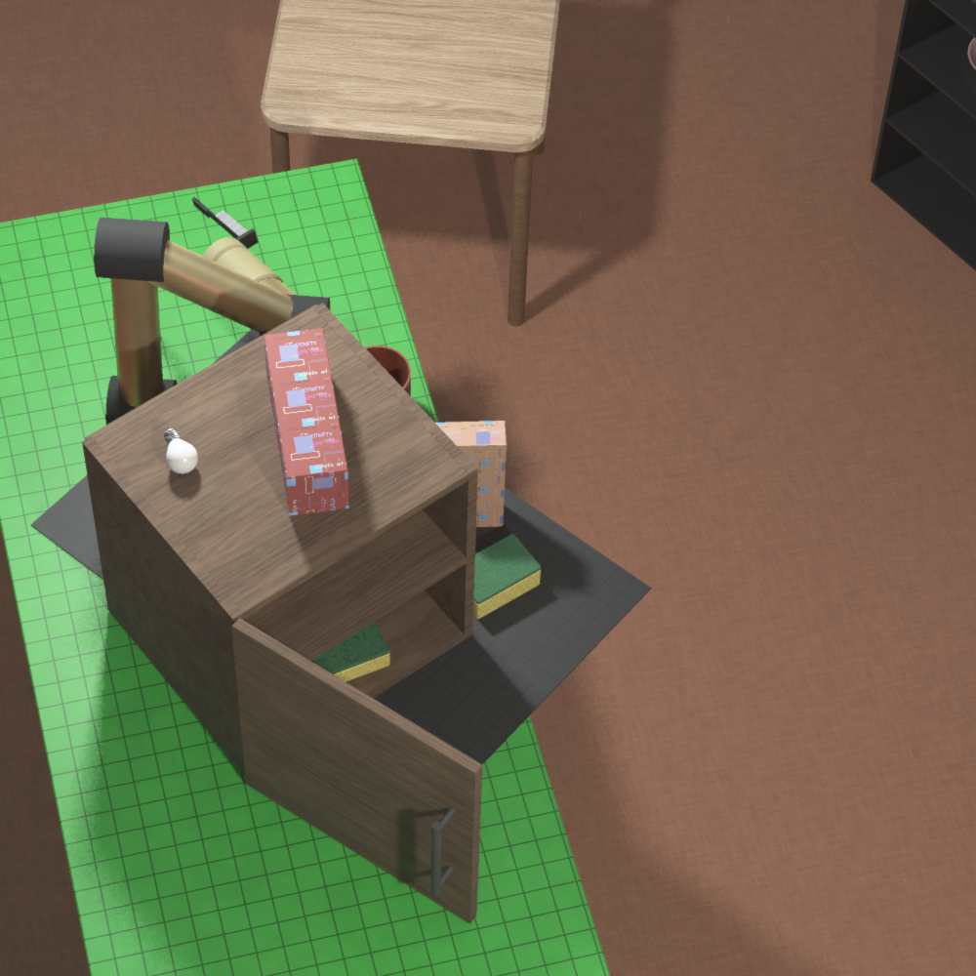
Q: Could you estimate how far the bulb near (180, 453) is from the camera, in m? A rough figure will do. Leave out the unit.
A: 3.4
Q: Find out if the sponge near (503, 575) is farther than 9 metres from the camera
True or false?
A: False.
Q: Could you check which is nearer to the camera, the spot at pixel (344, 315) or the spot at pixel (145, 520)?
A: spot at pixel (145, 520)
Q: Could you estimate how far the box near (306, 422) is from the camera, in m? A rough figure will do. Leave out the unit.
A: 3.3
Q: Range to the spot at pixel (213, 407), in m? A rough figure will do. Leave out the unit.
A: 3.4
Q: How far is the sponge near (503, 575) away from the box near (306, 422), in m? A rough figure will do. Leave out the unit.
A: 0.5
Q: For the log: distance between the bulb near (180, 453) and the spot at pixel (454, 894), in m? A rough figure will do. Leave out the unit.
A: 0.6
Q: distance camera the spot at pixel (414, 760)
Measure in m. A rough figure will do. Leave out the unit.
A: 3.2
